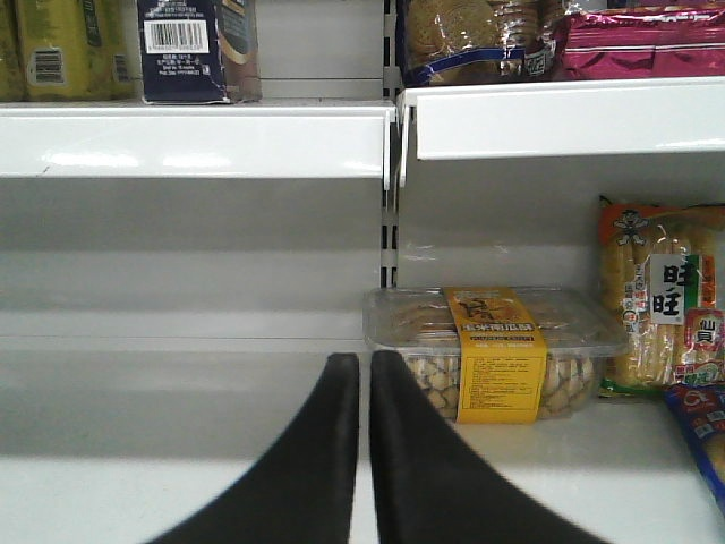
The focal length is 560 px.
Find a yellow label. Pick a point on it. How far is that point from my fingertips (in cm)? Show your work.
Where the fingertips would meet: at (360, 393), depth: about 12.0 cm
Yellow label: at (502, 340), depth: about 48.6 cm
Ahead = object depth - fingertip depth = 48.6 - 12.0 = 36.6 cm
Right of the fingertips: about 12.3 cm
Down from the fingertips: about 4.5 cm
Straight-line distance = sqrt(ahead^2 + right^2 + down^2) = sqrt(36.6^2 + 12.3^2 + 4.5^2) = 38.9 cm
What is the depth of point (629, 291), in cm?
55.8
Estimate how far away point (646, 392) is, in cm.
55.6
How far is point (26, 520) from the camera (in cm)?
42.1
